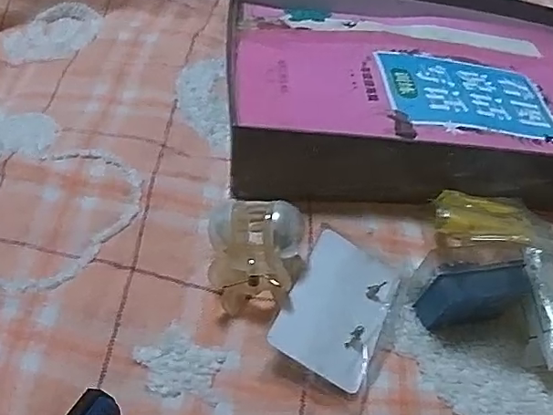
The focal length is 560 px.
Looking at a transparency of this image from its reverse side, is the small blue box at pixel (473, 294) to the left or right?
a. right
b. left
b

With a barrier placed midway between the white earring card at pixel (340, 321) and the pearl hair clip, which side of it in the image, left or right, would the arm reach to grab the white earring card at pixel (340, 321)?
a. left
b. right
b

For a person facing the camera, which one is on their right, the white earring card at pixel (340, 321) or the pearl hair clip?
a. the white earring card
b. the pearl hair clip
b

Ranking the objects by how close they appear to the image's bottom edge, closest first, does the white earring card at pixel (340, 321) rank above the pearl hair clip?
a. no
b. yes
b

